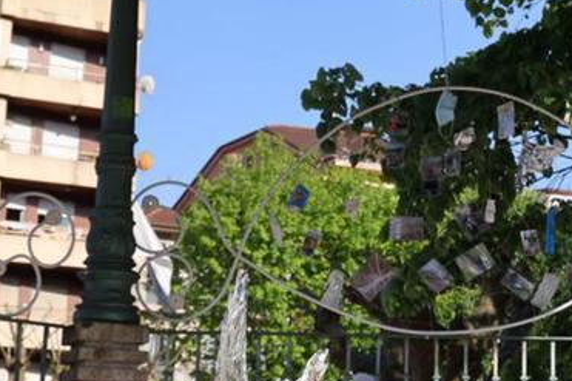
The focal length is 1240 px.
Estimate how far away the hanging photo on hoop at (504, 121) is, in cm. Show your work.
Endpoints: (505, 101), (506, 140)
True span ≈ 25.2 cm
Span in the image = √((506 - 505)² + (140 - 101)²) = 39 px
Distance = focal length × true span / span in the image = 1240 × 25.2 / 39 = 801.2 cm
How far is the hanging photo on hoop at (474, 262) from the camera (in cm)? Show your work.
Endpoints: (460, 270), (490, 253)
True span ≈ 23.3 cm
Span in the image = √((490 - 460)² + (270 - 253)²) = 34 px
Distance = focal length × true span / span in the image = 1240 × 23.3 / 34 = 849.8 cm
